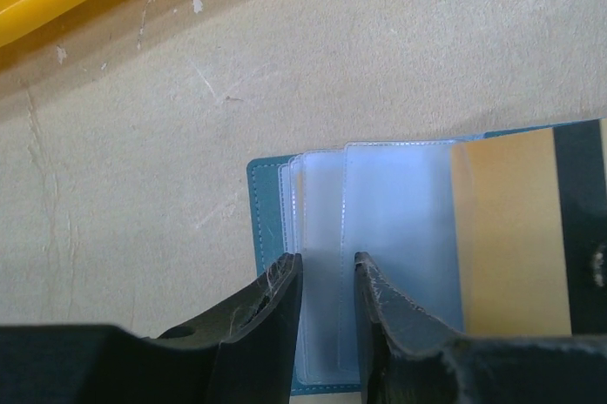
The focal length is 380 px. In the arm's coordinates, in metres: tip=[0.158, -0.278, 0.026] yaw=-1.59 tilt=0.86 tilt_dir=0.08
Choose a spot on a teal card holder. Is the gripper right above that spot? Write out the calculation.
Teal card holder: at (266, 204)
Where the gripper would land: (329, 259)
Offset right in the image: about -0.027 m
Offset up in the image: about 0.022 m
Image right, in the arm's axes = (cos(yaw), sin(yaw)) = (cos(-1.59), sin(-1.59)) = (-0.019, -1.000)
Image up, in the arm's axes = (-sin(yaw), cos(yaw)) = (1.000, -0.019)
Move = offset right * image right + offset up * image up = -0.027 * (-0.019, -1.000) + 0.022 * (1.000, -0.019) = (0.023, 0.027) m
Target = tip + move = (0.158, -0.278) + (0.023, 0.027) = (0.181, -0.251) m
Length of the move = sqrt(0.023^2 + 0.027^2) = 0.035 m
Lined up (within 0.02 m)? 0.035 >= 0.02, so no
